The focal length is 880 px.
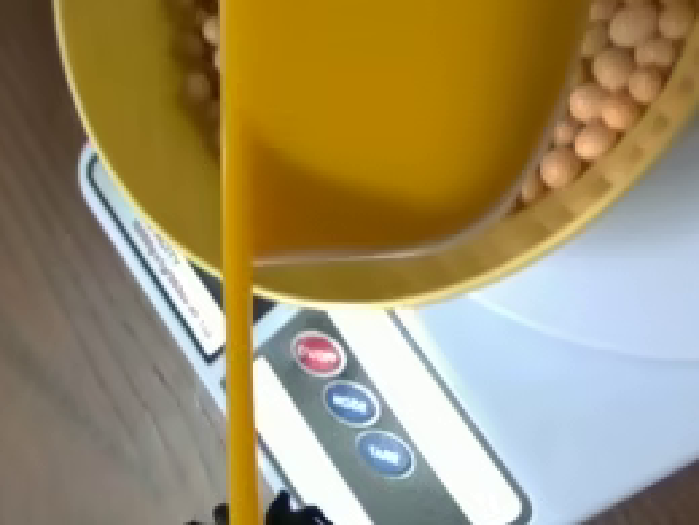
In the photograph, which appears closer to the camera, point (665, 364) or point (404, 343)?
point (665, 364)

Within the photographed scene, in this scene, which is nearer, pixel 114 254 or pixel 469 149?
pixel 469 149

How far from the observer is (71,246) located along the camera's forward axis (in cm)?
26.9

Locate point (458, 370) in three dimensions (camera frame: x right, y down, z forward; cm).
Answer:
(2.3, 2.4, 19.7)

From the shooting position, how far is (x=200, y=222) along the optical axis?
154mm

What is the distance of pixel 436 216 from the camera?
0.111 m

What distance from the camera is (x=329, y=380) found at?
21.4 centimetres

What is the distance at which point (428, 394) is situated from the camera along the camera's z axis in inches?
7.92

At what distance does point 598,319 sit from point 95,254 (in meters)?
0.154

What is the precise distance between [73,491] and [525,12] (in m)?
0.229

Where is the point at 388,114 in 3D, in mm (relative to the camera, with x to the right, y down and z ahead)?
(4, -17, 102)

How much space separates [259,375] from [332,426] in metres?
0.024

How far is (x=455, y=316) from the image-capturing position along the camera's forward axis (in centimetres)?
19.5

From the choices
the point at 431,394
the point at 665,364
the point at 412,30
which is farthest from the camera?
the point at 431,394

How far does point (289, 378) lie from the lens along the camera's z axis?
8.66 inches

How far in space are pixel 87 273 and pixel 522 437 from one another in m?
0.145

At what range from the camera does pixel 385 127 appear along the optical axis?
0.335 ft

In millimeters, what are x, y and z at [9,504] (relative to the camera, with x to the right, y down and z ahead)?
(-119, 85, 291)

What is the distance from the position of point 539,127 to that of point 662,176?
0.204 feet

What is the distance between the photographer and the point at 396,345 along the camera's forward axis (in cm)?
20.3

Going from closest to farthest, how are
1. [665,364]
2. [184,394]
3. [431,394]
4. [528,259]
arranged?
[528,259], [665,364], [431,394], [184,394]

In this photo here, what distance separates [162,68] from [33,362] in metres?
0.158

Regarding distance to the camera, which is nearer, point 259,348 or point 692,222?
point 692,222
